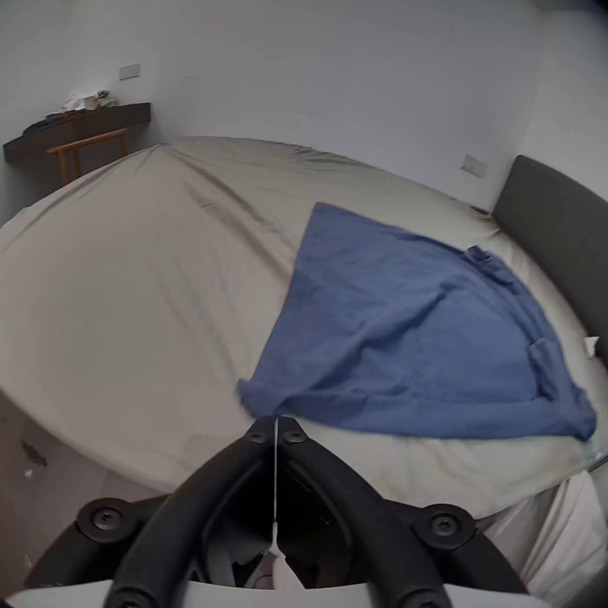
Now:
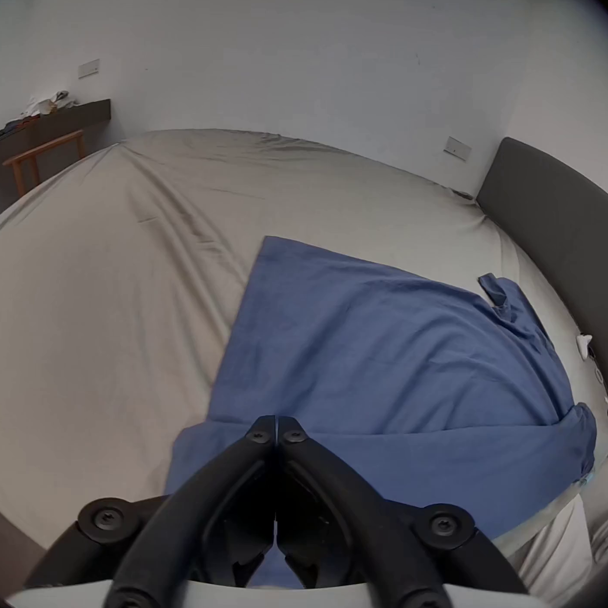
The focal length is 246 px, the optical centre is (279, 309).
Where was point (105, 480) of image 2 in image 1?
[189, 392]
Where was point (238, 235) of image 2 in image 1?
[292, 223]
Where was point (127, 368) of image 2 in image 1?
[213, 305]
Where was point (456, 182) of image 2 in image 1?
[473, 198]
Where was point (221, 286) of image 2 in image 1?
[285, 255]
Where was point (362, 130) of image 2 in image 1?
[386, 147]
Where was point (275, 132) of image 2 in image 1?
[307, 145]
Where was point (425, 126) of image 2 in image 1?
[444, 144]
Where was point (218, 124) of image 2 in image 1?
[253, 135]
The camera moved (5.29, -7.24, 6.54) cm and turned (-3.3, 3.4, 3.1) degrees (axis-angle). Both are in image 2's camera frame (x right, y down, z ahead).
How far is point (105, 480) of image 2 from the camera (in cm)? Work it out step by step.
Match in image 1: (189, 392)
Lens distortion: too large to triangulate
Depth by eye ≈ 13.5 cm
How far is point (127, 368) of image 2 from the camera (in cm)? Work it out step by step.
Match in image 1: (213, 305)
Lens distortion: too large to triangulate
Depth by eye ≈ 20.3 cm
